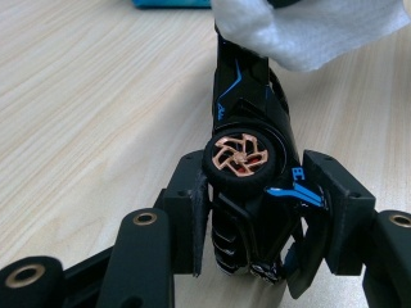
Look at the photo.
[request] Give me the depth of the black toy car at (248, 160).
[reply] roughly 77 mm
[request] How far from the black toy car at (248, 160) is the surface at (57, 145)?
[reply] roughly 148 mm
[request] Give me the depth of the surface at (124, 58).
[reply] roughly 238 mm
[request] If I'm looking through this camera, how far away is the surface at (32, 141)?
[reply] roughly 186 mm
[request] i need the depth for the surface at (101, 37)
[reply] roughly 262 mm
[request] Check whether the distance from the camera to the surface at (57, 145) is below 100 mm.
[reply] no
[request] Give me the range from the camera to the surface at (32, 58).
[reply] roughly 248 mm
